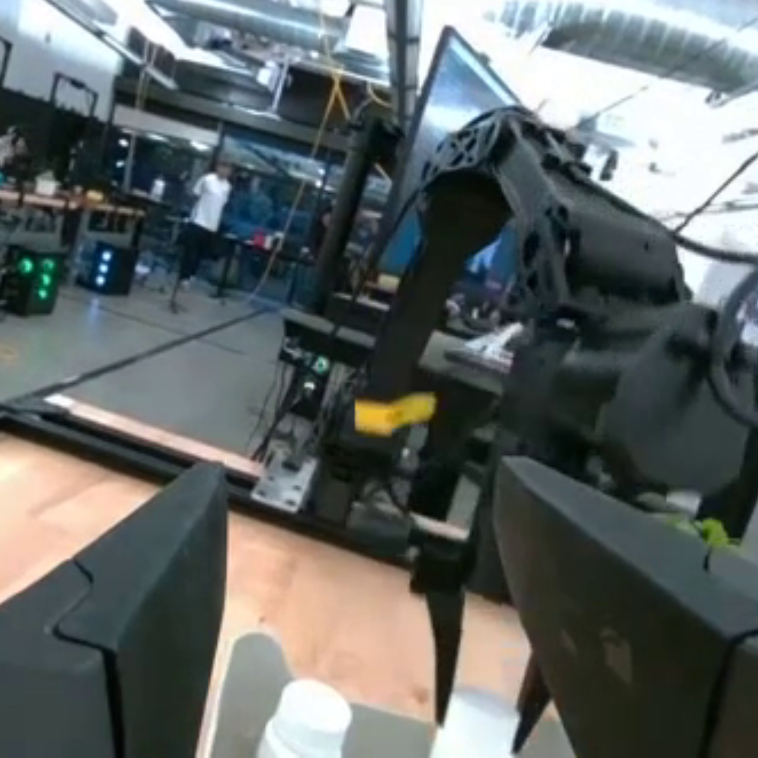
- measured depth of the bottle at pixel (310, 722): 0.358 meters.
